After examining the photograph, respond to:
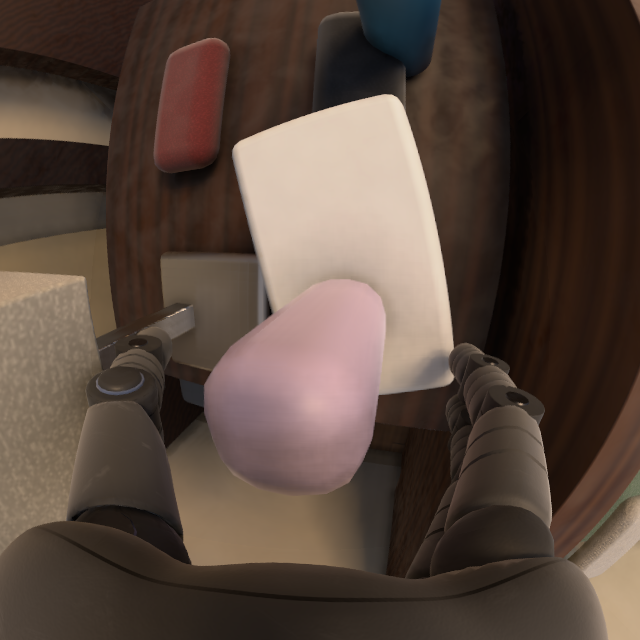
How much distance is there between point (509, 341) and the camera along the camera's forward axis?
0.933 feet

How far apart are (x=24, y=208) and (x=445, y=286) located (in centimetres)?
108.9

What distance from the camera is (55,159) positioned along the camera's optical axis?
43.3cm

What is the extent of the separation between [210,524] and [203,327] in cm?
80.3

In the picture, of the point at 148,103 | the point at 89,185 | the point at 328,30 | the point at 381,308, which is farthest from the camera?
the point at 89,185

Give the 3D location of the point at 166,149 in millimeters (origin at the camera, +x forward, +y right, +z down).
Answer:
(258, -172, -191)

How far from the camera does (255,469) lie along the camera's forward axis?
0.218 feet

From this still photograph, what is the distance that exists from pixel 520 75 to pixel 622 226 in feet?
0.847

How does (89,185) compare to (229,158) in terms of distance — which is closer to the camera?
(229,158)

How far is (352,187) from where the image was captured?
0.524 ft

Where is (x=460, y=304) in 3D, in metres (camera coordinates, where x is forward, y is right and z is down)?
(0.286, 0.149, -0.016)

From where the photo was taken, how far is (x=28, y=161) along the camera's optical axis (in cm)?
36.0

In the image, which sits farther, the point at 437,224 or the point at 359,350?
the point at 437,224

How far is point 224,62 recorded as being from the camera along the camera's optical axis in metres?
0.232

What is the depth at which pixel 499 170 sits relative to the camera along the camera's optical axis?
232 mm

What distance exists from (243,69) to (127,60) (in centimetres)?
26.4

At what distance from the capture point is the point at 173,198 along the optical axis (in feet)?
1.078

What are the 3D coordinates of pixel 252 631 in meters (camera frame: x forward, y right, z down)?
(0.015, -0.006, 0.028)

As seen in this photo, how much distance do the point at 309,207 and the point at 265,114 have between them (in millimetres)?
199

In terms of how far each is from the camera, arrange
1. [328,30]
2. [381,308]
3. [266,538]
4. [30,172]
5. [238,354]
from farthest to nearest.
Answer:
[266,538] → [30,172] → [328,30] → [381,308] → [238,354]

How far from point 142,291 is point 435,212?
410 millimetres

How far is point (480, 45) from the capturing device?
0.604 ft

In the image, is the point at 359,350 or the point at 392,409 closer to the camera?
the point at 359,350
